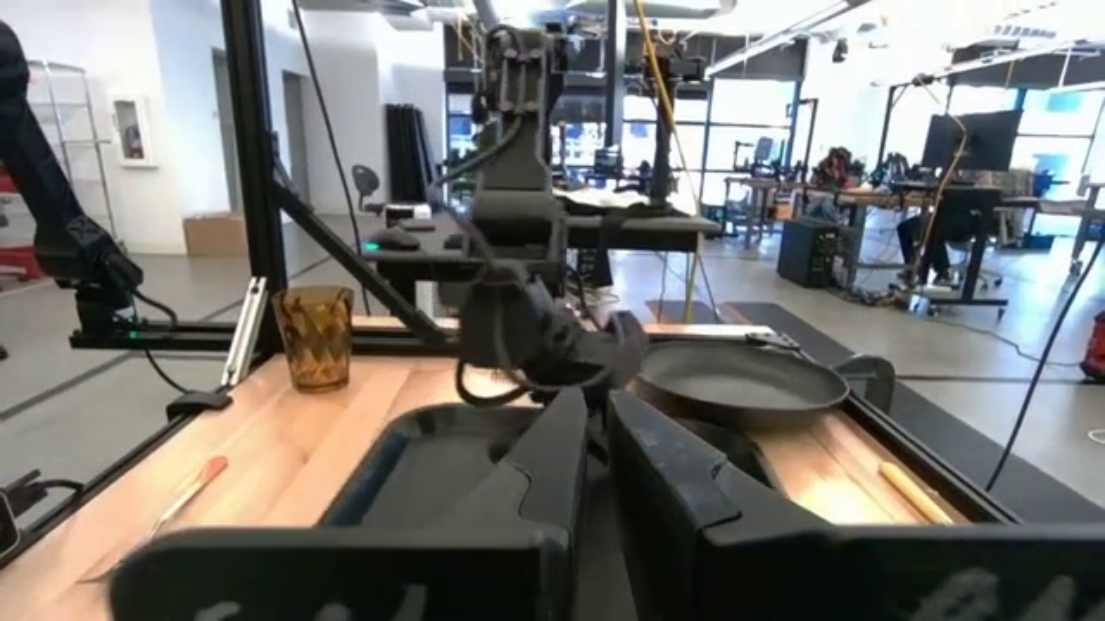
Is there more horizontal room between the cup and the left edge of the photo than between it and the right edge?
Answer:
no
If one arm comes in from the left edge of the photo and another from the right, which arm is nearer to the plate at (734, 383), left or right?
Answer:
right
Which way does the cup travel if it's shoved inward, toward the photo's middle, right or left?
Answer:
right
